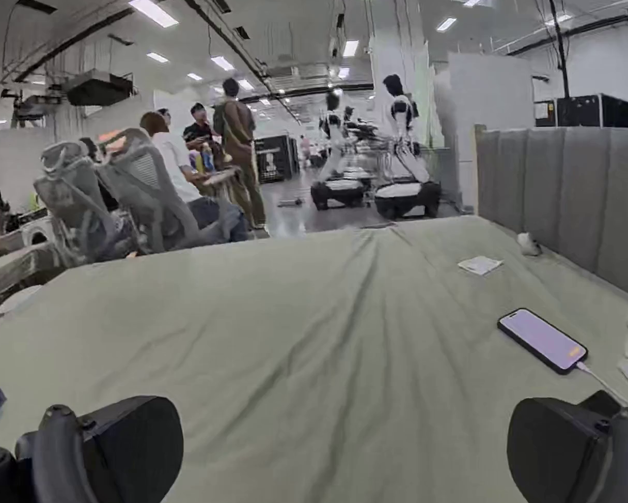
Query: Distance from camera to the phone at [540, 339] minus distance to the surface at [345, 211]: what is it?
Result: -3269 millimetres
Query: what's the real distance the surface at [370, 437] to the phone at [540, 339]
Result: 311 millimetres
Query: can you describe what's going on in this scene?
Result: a wide surface covered with a wrinkled pale green sheet fills the foreground, with a lit-up phone plugged into a white cable on the right. behind it is a big indoor workspace with a few people gathered near mesh chairs on the left and a couple of black and white robot-like machines in the middle. dark gripper parts show at the bottom corners.
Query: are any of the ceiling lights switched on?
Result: yes, several are
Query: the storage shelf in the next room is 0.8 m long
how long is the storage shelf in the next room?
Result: 0.8 m
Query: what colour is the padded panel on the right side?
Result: grey
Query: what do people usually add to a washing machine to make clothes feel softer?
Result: fabric softener
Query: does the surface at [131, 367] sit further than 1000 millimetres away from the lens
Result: no
